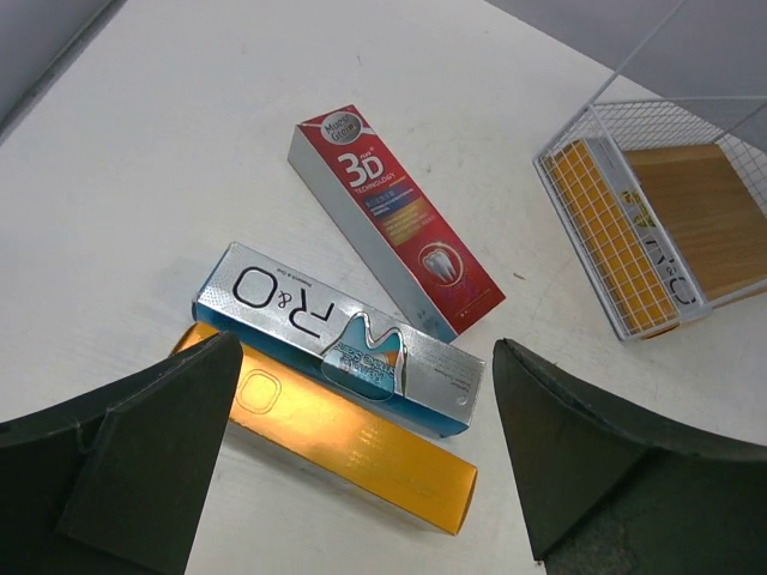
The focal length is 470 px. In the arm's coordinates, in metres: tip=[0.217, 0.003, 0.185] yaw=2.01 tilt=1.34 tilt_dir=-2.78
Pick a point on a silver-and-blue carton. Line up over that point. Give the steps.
Silver-and-blue carton: pixel (328, 336)
Where the gripper would land: (301, 417)
Offset right in the image: about 0.014 m
Offset up in the image: about 0.052 m
Image right, in the arm's axes = (cos(yaw), sin(yaw)) = (cos(2.01), sin(2.01)) = (-0.425, 0.905)
Image up, in the arm's axes = (-sin(yaw), cos(yaw)) = (-0.905, -0.425)
Move = offset right * image right + offset up * image up = 0.014 * (-0.425, 0.905) + 0.052 * (-0.905, -0.425) = (-0.053, -0.009) m
New position = tip + move = (0.217, 0.003) + (-0.053, -0.009) = (0.164, -0.006) m
Distance to move = sqrt((-0.053)^2 + (-0.009)^2) = 0.054 m
Lined up before the move (within 0.02 m)? 0.054 >= 0.02, so no
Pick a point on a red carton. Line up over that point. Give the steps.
Red carton: pixel (387, 218)
Where the gripper would land: (301, 417)
Offset right in the image: about 0.051 m
Offset up in the image: about 0.144 m
Image right, in the arm's axes = (cos(yaw), sin(yaw)) = (cos(2.01), sin(2.01)) = (-0.425, 0.905)
Image up, in the arm's axes = (-sin(yaw), cos(yaw)) = (-0.905, -0.425)
Move = offset right * image right + offset up * image up = 0.051 * (-0.425, 0.905) + 0.144 * (-0.905, -0.425) = (-0.152, -0.015) m
New position = tip + move = (0.217, 0.003) + (-0.152, -0.015) = (0.065, -0.012) m
Distance to move = sqrt((-0.152)^2 + (-0.015)^2) = 0.153 m
Lined up before the move (within 0.02 m)? 0.153 >= 0.02, so no
